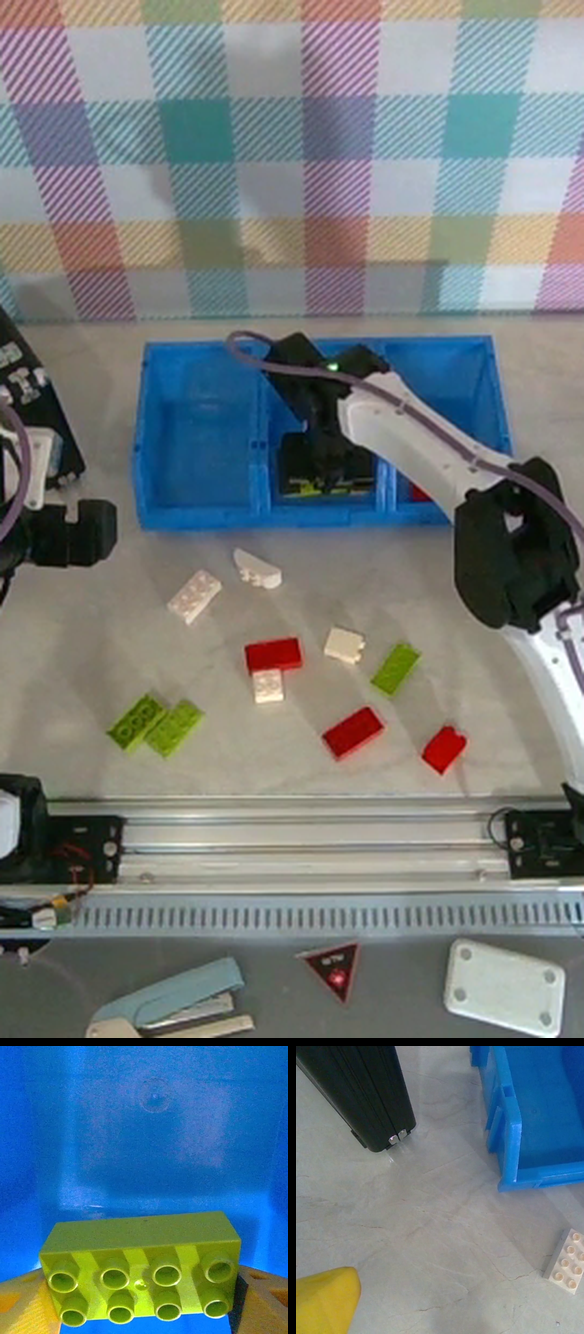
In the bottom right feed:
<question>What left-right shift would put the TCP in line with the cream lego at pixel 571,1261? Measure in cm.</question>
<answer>10.7 cm to the right</answer>
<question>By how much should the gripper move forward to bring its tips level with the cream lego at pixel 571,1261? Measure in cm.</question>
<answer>12.8 cm</answer>
